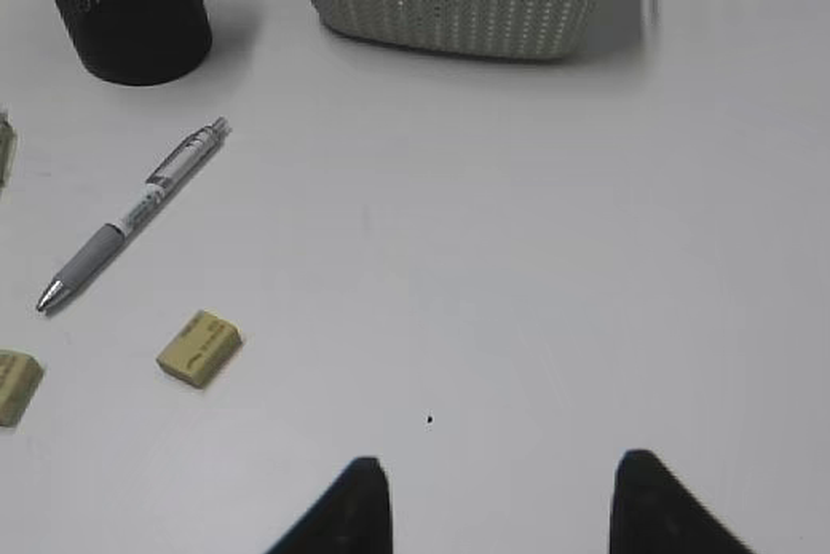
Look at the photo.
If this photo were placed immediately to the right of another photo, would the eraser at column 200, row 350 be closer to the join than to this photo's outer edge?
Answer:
yes
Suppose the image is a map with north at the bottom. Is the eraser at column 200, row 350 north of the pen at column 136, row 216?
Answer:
yes
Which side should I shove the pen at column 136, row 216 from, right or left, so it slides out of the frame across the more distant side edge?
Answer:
left
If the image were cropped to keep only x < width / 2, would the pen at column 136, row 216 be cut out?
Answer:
no
